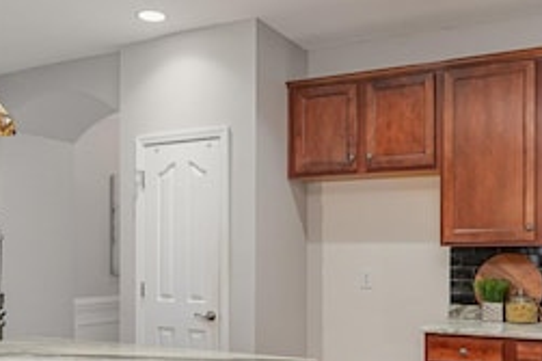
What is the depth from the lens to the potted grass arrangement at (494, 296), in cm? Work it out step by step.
Opposite edges: (492, 276), (492, 321)
Physical span across the view ≈ 26.3 cm
Span in the image = 321 - 276 = 45 px
Focal length ≈ 640 px
Depth = focal length · physical span / span in the image = 640 · 26.3 / 45 = 374.0 cm
